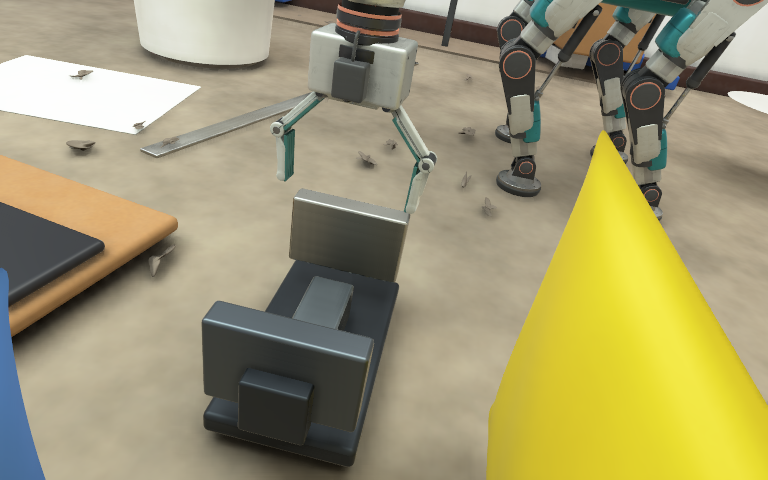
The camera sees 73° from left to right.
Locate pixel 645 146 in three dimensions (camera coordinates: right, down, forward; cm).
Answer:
(50.8, -18.2, 100.8)

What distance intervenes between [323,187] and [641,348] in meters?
0.82

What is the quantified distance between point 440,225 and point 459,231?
0.04 metres

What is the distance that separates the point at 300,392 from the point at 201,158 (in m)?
0.72

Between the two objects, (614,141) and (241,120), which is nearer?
(241,120)

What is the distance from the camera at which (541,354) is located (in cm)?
32.1

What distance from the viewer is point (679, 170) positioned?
1.42 metres

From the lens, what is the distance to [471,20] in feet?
8.25

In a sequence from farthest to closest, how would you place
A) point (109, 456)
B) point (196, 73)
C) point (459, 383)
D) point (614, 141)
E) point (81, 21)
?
point (81, 21)
point (196, 73)
point (614, 141)
point (459, 383)
point (109, 456)

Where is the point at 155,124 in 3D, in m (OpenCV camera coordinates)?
(-0.492, -0.249, 1.118)

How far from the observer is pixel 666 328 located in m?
0.21

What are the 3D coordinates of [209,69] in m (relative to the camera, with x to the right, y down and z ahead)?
(-0.507, -0.495, 1.507)

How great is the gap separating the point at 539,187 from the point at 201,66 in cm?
102.4

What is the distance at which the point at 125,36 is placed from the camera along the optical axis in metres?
1.66

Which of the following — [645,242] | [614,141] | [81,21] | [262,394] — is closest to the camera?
[645,242]

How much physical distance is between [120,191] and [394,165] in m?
0.54

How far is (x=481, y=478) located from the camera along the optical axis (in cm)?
51.8

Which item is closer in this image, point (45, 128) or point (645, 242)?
point (645, 242)

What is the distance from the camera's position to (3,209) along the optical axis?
664 mm

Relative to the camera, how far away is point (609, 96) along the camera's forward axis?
1.30 meters

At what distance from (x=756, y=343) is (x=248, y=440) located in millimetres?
756

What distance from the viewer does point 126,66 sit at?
4.630 feet

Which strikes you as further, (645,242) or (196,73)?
(196,73)
